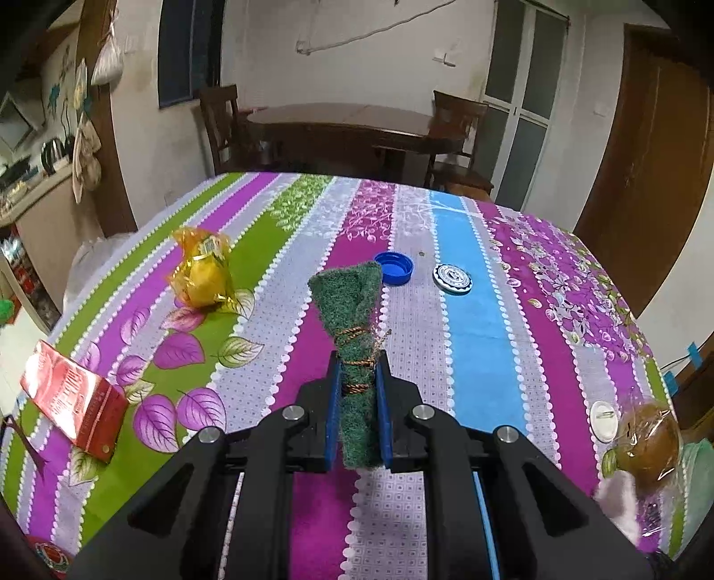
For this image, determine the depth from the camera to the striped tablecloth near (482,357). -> around 0.203 m
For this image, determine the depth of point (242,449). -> around 0.066 m
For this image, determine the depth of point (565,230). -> around 0.439 m
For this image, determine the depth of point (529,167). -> around 1.835 m
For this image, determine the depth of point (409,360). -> around 0.197 m
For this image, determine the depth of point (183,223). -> around 0.320 m
